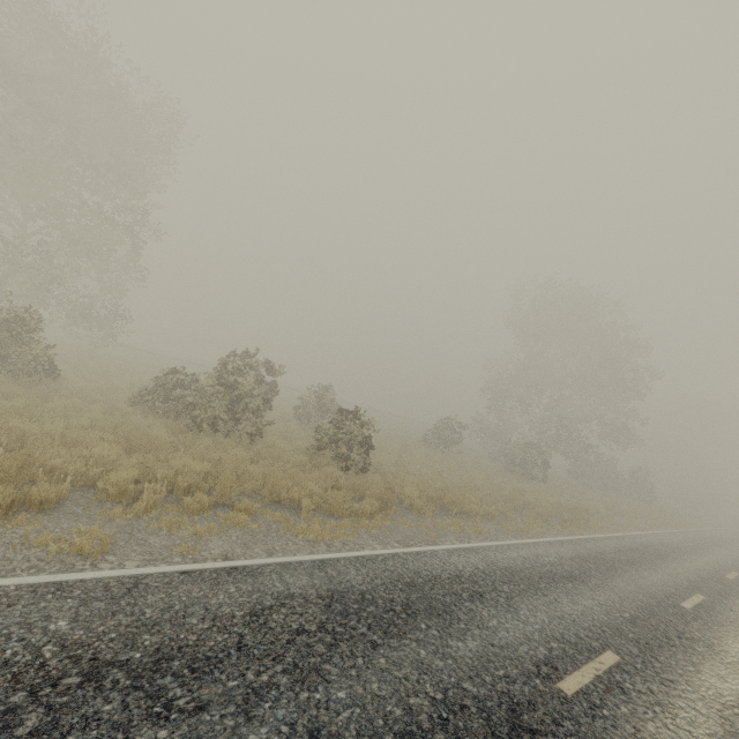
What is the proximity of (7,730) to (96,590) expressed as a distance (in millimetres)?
1742

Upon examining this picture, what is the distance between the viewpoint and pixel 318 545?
7.32 m

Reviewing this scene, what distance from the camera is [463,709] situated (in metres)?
3.89

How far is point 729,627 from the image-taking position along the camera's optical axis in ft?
28.2

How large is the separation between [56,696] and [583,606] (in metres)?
8.40

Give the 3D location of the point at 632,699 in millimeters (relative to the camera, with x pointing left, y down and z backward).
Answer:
(-3480, 4367, -4895)

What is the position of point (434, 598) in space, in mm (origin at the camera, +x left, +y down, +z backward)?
(-1075, 3778, -6090)

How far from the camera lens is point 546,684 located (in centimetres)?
469

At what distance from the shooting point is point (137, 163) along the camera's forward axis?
2383cm

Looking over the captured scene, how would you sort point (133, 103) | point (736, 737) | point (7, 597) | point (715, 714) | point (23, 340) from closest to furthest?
1. point (7, 597)
2. point (736, 737)
3. point (715, 714)
4. point (23, 340)
5. point (133, 103)

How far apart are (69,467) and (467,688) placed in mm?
7514

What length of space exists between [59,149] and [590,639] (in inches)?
1114

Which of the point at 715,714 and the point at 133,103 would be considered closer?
the point at 715,714

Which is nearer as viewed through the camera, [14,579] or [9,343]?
[14,579]

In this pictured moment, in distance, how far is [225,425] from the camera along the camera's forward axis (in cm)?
1466

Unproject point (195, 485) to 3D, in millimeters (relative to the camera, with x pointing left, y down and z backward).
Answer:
(3746, 2501, -7965)

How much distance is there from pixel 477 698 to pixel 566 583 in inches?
219

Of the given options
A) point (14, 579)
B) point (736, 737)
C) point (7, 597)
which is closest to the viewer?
point (7, 597)

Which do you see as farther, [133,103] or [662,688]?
[133,103]

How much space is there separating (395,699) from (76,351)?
2951 centimetres

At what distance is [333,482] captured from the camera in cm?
1222

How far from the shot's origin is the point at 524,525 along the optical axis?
13867mm
